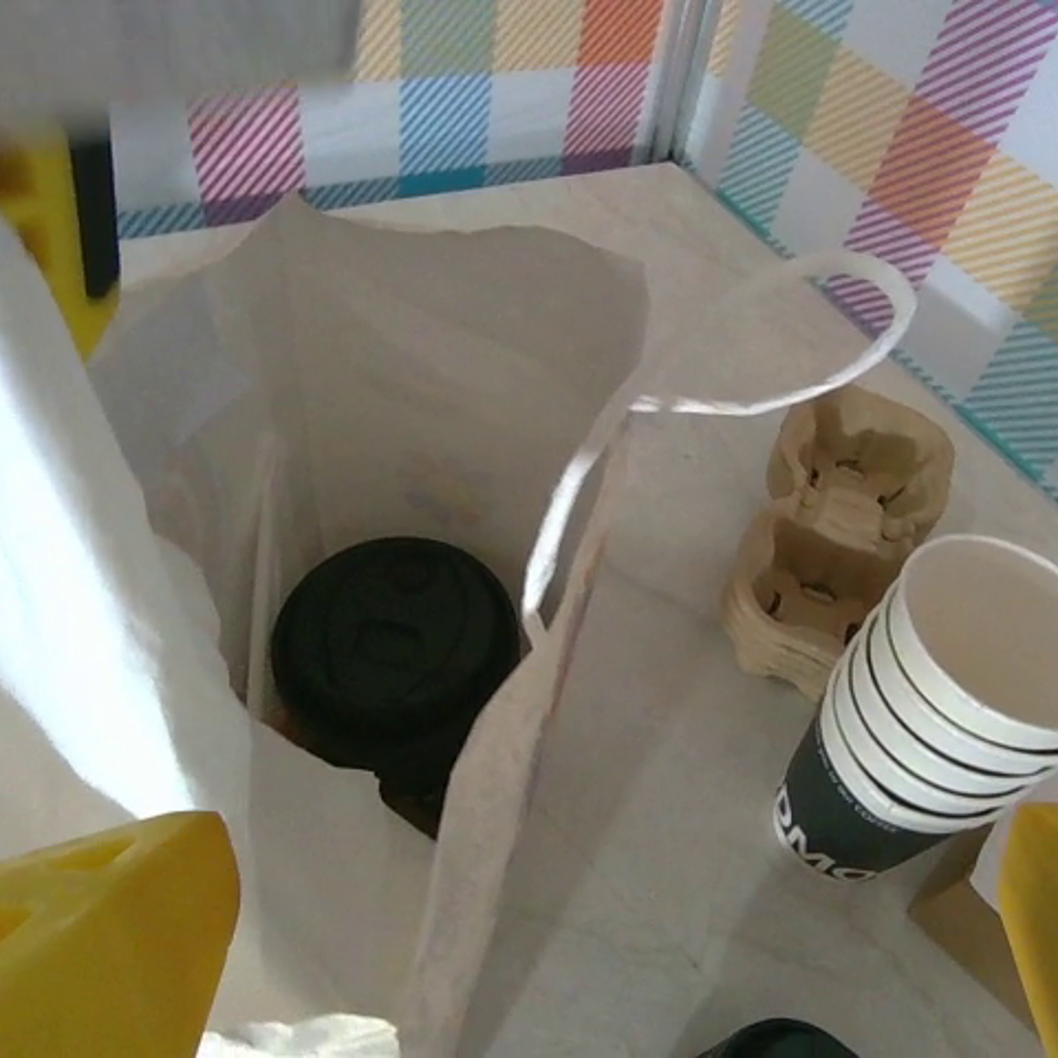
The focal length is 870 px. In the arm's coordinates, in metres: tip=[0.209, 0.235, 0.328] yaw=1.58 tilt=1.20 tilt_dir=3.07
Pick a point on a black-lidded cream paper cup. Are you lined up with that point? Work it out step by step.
Black-lidded cream paper cup: at (397, 640)
Where the gripper would land, going straight down: below the picture
Offset right in the picture ≈ -0.043 m
Offset up in the picture ≈ 0.141 m
Picture right, in the arm's axes = (cos(yaw), sin(yaw)) = (cos(1.58), sin(1.58)) = (-0.009, 1.000)
Picture up, in the arm's axes = (-sin(yaw), cos(yaw)) = (-1.000, -0.009)
Move = offset right × picture right + offset up × picture up = -0.043 × (-0.009, 1.000) + 0.141 × (-1.000, -0.009) = (-0.141, -0.044) m
Goal = tip + move = (0.209, 0.235) + (-0.141, -0.044) = (0.068, 0.191) m
Distance to move = √((-0.141)² + (-0.044)²) = 0.148 m
Lined up (within 0.02 m)? 0.148 ≥ 0.02, so no
